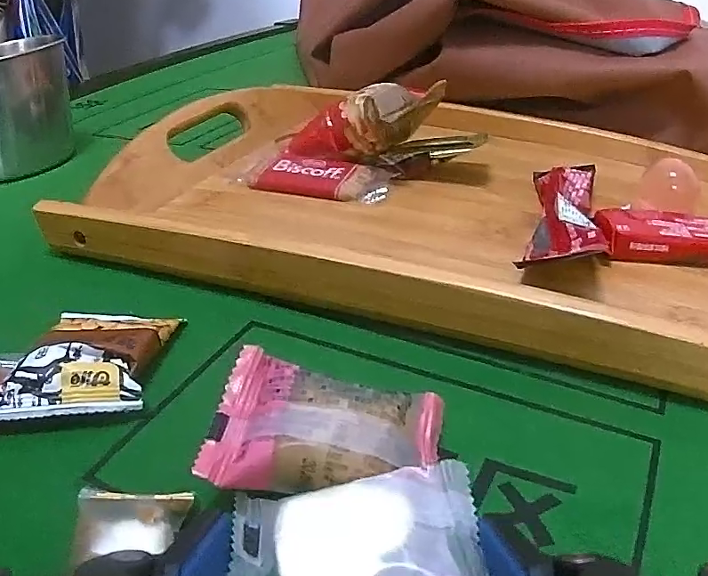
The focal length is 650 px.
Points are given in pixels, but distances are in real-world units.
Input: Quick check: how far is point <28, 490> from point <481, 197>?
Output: 10.3 inches
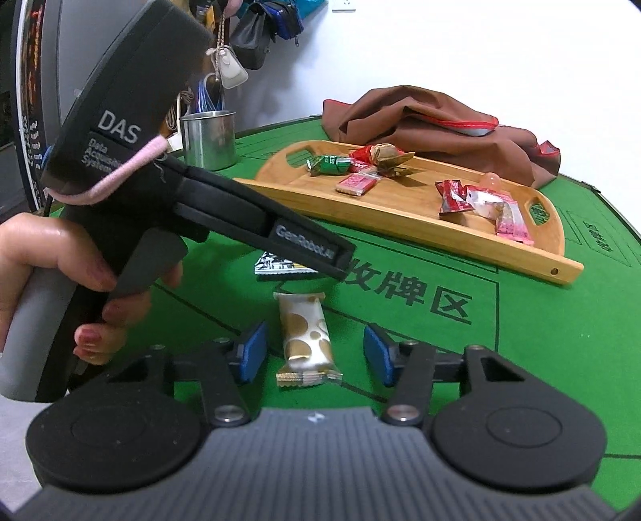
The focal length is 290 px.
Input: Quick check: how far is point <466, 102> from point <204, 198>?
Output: 36.6 inches
